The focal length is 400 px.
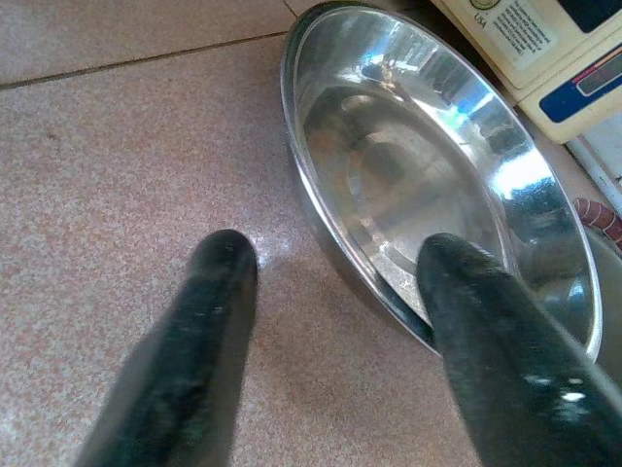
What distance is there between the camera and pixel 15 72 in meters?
0.107

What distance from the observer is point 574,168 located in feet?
1.060

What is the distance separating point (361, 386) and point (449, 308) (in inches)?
2.32

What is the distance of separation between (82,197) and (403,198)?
0.426 feet

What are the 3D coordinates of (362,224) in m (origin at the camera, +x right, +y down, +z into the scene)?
(0.020, -0.003, 0.158)

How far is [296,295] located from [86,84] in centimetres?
9.2

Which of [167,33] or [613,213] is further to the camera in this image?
[613,213]

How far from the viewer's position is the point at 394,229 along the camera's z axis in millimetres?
168

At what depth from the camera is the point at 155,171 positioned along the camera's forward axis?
118 mm

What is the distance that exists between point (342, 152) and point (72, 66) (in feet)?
0.334

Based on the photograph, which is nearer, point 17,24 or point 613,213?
point 17,24

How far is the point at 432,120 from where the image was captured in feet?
0.674

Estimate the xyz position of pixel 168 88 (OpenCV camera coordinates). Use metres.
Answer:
(-0.050, -0.050, 0.133)

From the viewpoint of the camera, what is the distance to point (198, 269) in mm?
86

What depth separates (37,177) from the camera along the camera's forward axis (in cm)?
9.9

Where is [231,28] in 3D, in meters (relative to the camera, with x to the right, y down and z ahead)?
(-0.035, -0.086, 0.162)

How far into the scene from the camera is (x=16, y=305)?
0.086 m

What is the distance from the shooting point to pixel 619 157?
0.367 meters

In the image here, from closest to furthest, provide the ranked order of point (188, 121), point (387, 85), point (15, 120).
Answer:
point (15, 120) < point (188, 121) < point (387, 85)

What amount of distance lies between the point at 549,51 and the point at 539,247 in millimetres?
116

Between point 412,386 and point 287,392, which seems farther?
point 412,386

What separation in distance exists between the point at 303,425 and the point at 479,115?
17.4 centimetres

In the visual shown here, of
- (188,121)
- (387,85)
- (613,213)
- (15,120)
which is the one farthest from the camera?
(613,213)
